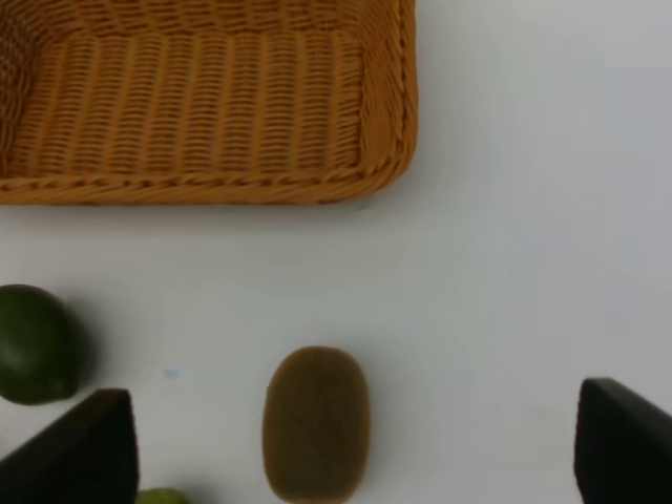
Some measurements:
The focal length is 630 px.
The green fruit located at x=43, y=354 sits ten inches from the gripper's fingertips.
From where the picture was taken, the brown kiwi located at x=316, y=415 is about twelve inches away.
